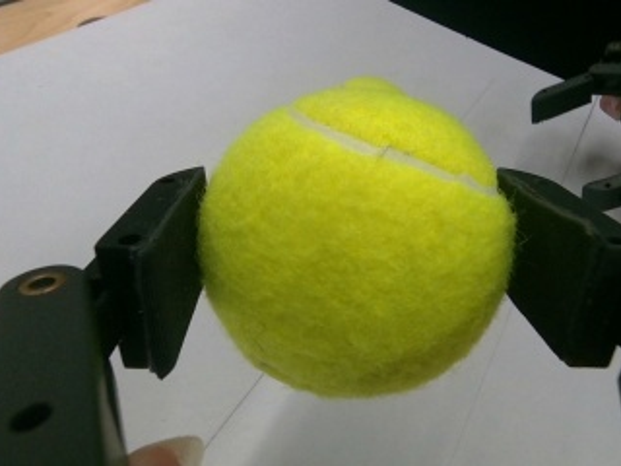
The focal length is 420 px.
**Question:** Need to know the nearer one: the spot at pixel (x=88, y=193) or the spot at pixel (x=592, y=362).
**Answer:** The spot at pixel (x=592, y=362)

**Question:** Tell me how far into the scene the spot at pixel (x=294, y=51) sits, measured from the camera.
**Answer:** 381mm

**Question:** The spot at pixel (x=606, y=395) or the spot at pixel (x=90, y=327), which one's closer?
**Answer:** The spot at pixel (x=90, y=327)

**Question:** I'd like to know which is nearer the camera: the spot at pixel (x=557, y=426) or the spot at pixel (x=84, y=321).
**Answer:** The spot at pixel (x=84, y=321)

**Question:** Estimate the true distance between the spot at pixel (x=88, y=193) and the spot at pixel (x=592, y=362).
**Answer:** 257mm

